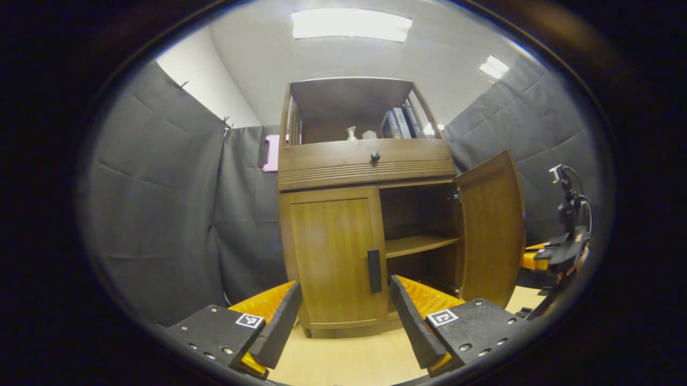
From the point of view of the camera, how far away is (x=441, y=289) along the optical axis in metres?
0.475

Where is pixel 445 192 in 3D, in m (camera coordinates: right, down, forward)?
(0.341, -0.014, 0.497)

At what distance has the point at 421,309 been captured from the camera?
0.264ft

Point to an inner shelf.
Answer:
[418,245]

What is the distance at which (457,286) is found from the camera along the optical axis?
0.400 meters

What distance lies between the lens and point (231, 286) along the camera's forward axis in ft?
2.057

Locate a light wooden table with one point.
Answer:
(344,359)

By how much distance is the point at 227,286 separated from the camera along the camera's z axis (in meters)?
0.620

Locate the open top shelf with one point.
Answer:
(355, 116)

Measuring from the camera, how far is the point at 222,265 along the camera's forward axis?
2.128 ft

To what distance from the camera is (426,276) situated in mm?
583

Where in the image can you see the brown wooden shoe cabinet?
[364,161]

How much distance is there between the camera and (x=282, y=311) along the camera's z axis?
8.3 cm
